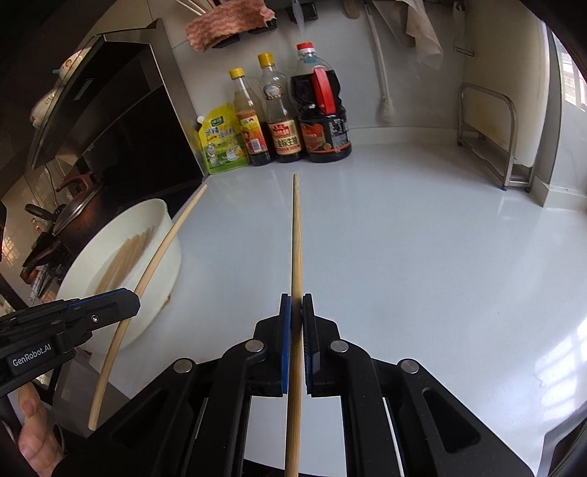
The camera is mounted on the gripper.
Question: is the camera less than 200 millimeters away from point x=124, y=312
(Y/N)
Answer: Y.

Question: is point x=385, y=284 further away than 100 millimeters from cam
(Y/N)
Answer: Y.

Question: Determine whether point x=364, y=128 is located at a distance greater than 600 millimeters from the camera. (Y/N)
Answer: N.

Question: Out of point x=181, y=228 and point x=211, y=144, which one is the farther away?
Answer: point x=211, y=144

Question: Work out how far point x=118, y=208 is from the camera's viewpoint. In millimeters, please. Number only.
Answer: 442

